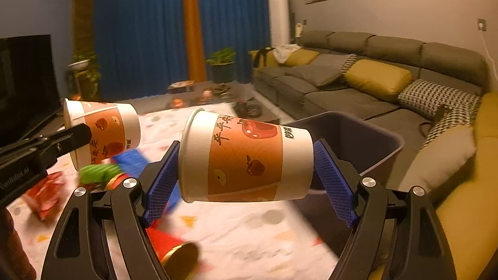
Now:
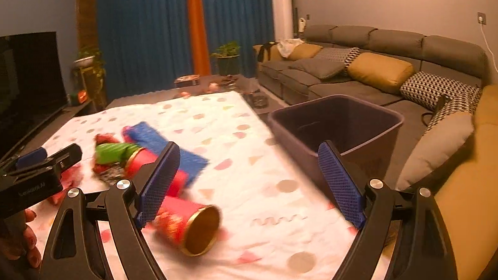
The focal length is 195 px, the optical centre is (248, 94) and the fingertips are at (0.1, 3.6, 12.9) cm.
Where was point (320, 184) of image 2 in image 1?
[308, 215]
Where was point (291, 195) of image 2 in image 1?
[277, 227]
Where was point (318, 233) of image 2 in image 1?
[302, 271]
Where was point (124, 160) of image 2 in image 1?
[106, 182]
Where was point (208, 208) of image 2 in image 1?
[186, 245]
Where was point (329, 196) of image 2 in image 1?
[317, 229]
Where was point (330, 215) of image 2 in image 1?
[317, 251]
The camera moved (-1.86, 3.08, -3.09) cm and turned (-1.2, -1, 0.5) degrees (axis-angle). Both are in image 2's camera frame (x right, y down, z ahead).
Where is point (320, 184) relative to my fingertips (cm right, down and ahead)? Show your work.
In image 1: (308, 215)
Lens distortion: too large to triangulate
Estimated depth: about 26.4 cm
Right of the camera: about 11.1 cm
Down from the camera: about 14.0 cm
Offset = (right, down, depth) - fingertips = (11.1, 14.0, 26.4) - (0.1, 3.6, 12.9) = (11.0, 10.4, 13.5) cm
Would closing now pinch that exact spot? no
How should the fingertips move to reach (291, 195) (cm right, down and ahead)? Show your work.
In image 1: (277, 227)
Lens distortion: too large to triangulate
Estimated depth: about 26.0 cm
Right of the camera: about 6.5 cm
Down from the camera: about 15.3 cm
Offset = (right, down, depth) - fingertips = (6.5, 15.3, 26.0) - (0.1, 3.6, 12.9) = (6.4, 11.7, 13.1) cm
Would closing now pinch that exact spot? no
